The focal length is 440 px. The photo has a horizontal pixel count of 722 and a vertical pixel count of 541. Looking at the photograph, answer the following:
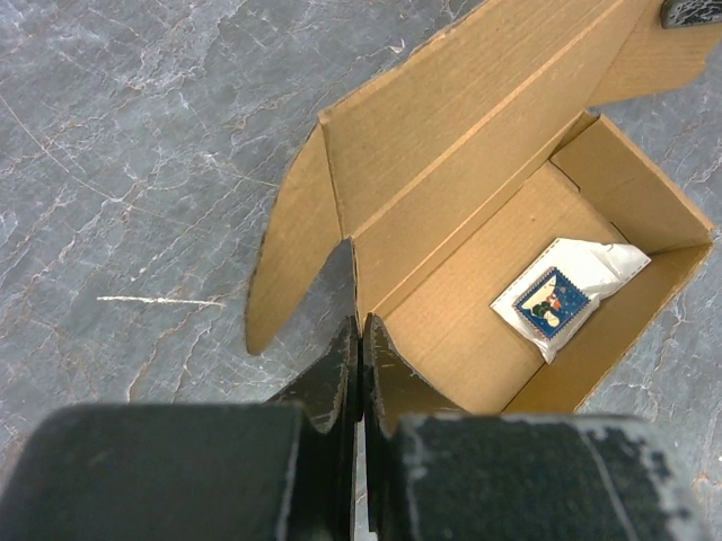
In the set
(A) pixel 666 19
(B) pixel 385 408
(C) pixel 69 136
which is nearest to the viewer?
(B) pixel 385 408

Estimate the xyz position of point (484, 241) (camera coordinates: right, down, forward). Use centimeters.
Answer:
(7.2, -1.9, 27.5)

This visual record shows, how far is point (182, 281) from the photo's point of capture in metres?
0.251

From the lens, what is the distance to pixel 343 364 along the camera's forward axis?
0.100 metres

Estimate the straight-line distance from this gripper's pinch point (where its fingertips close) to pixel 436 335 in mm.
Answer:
120

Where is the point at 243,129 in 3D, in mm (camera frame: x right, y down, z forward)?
(-77, -88, 273)

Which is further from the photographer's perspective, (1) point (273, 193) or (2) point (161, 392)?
(1) point (273, 193)

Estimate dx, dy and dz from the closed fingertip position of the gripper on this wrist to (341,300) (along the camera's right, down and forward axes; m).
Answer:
(-0.013, -0.003, 0.111)

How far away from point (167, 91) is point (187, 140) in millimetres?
35

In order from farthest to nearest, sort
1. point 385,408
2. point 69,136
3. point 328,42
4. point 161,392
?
point 328,42 → point 69,136 → point 161,392 → point 385,408

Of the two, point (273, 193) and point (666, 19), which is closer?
point (666, 19)

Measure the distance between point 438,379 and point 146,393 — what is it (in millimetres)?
161

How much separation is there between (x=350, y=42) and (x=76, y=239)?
209mm

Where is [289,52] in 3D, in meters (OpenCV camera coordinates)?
(-0.051, -0.143, 0.287)

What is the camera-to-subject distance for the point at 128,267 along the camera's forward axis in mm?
249

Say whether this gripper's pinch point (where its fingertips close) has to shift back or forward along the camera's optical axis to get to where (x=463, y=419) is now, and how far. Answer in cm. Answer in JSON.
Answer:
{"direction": "back", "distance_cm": 11.6}

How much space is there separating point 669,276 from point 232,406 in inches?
10.76

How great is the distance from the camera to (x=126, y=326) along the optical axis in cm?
24.3

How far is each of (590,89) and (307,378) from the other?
8.34 inches

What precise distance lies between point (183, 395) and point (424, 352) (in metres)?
0.136

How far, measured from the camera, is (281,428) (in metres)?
0.033

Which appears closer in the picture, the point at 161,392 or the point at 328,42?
the point at 161,392

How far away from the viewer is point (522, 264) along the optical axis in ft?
0.900

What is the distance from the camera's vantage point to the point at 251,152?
27.0 cm

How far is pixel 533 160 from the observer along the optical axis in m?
0.247

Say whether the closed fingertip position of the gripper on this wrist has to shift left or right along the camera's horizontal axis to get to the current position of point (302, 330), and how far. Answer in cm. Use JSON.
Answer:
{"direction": "left", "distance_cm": 3.5}

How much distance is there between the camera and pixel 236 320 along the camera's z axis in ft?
0.821
